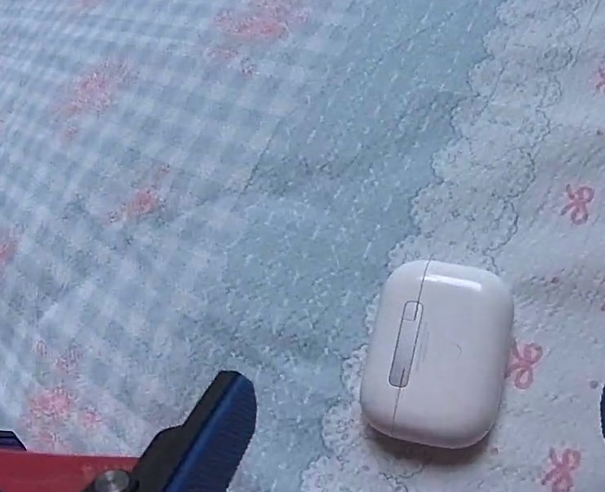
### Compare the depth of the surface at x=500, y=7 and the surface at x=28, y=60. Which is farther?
surface at x=28, y=60

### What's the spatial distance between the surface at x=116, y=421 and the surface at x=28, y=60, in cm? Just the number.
23.5

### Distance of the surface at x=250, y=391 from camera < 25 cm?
Yep

